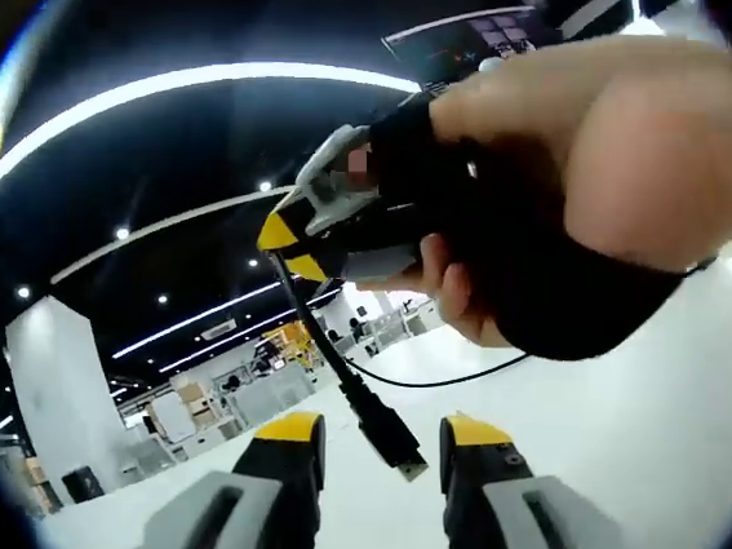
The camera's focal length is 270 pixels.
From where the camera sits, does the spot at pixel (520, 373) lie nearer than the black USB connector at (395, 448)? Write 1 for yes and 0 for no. 0
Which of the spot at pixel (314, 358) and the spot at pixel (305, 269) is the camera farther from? the spot at pixel (314, 358)
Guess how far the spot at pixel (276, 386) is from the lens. 1.39 m
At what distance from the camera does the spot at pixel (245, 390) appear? 1.30 m
